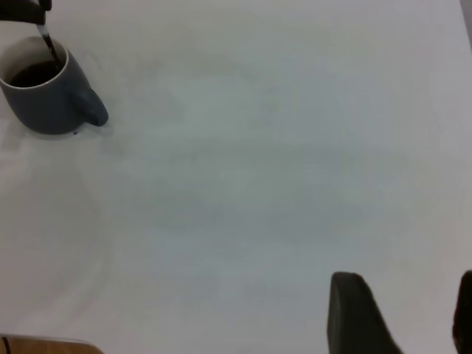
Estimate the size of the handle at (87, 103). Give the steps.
Actual size ≈ 5.6 cm
Edge pixels: (75, 87), (104, 124)
Size in pixels = √((104 − 75)² + (124 − 87)²) = 47 px
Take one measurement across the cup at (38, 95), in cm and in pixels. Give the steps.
Actual size ≈ 8.5 cm
Edge pixels: (14, 111), (81, 69)
Size in pixels = √((81 − 14)² + (111 − 69)²) = 79 px
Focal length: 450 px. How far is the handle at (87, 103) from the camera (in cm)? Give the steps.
Distance = focal length × actual size / size in pixels = 450 × 5.6 / 47 = 53.6 cm
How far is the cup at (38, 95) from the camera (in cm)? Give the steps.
Distance = focal length × actual size / size in pixels = 450 × 8.5 / 79 = 48.4 cm
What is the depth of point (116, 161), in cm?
52.9
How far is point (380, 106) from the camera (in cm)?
57.8
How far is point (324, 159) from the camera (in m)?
0.538
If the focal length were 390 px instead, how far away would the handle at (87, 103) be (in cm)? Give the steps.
Distance = focal length × actual size / size in pixels = 390 × 5.6 / 47 = 46.5 cm
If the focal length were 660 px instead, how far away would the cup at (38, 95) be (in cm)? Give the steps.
Distance = focal length × actual size / size in pixels = 660 × 8.5 / 79 = 71.0 cm
